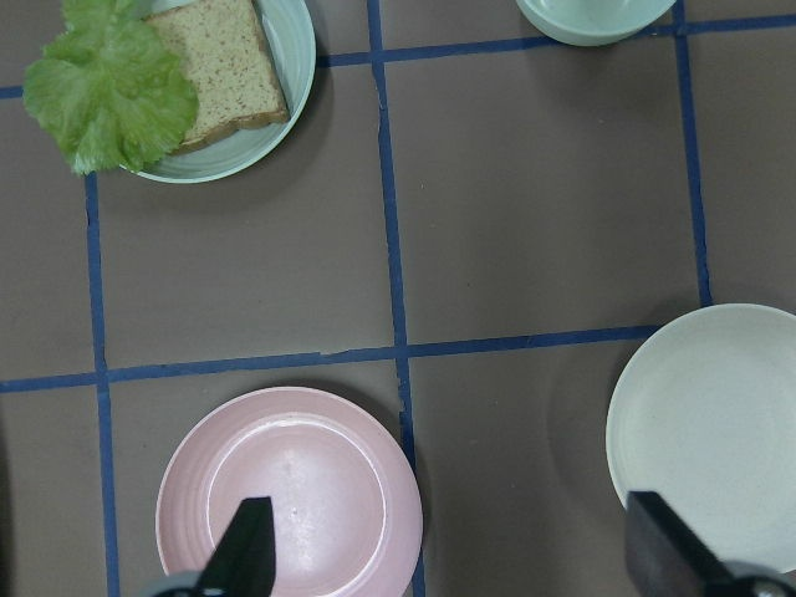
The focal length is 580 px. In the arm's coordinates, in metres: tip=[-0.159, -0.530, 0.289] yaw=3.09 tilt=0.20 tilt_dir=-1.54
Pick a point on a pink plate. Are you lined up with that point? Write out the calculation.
Pink plate: pixel (290, 491)
Going straight down, the gripper lands at: (427, 406)
Offset right in the image ≈ -0.110 m
Offset up in the image ≈ -0.066 m
Image right, in the arm's axes = (cos(yaw), sin(yaw)) = (cos(3.09), sin(3.09)) = (-0.999, 0.052)
Image up, in the arm's axes = (-sin(yaw), cos(yaw)) = (-0.052, -0.999)
Move = offset right · image right + offset up · image up = -0.110 · (-0.999, 0.052) + (-0.066) · (-0.052, -0.999) = (0.113, 0.060) m
New position = tip + move = (-0.159, -0.530) + (0.113, 0.060) = (-0.046, -0.470) m
Distance to move = √(0.113² + 0.060²) = 0.128 m
Lined up (within 0.02 m)? 0.128 ≥ 0.02, so no
